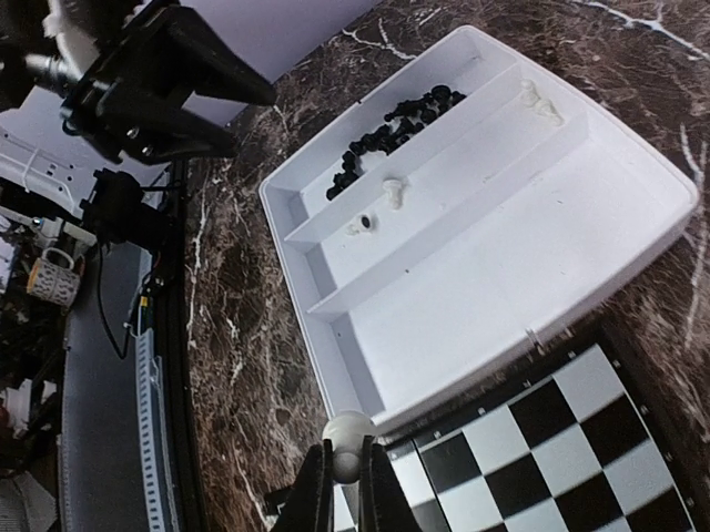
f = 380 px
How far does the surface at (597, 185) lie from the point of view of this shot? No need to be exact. 22 centimetres
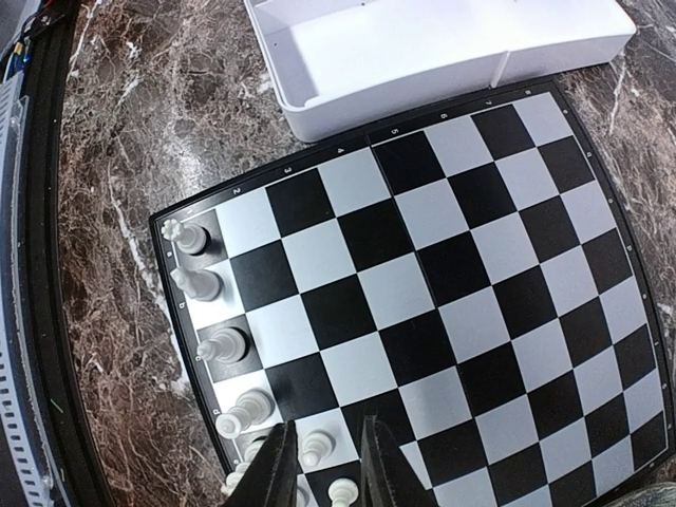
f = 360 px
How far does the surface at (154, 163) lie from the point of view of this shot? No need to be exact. 23 centimetres
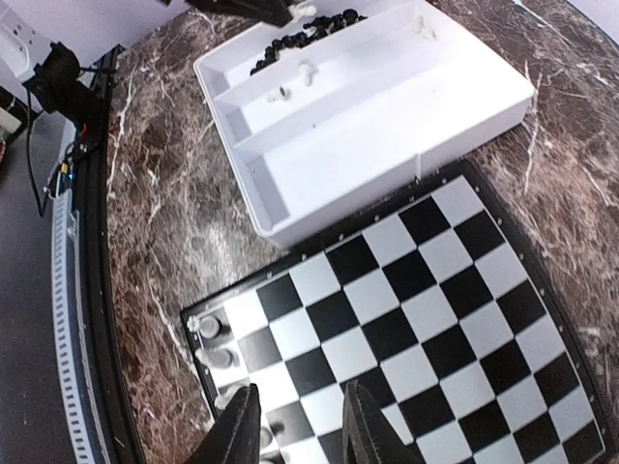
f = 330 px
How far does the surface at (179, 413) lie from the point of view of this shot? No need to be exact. 26 centimetres
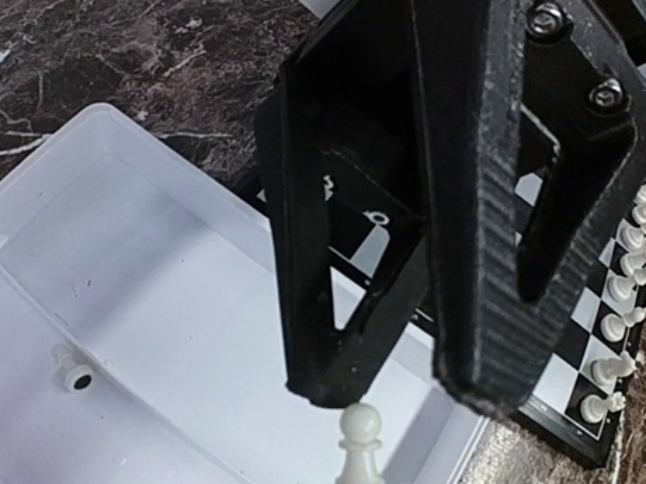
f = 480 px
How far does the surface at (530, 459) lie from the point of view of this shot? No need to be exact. 25 centimetres
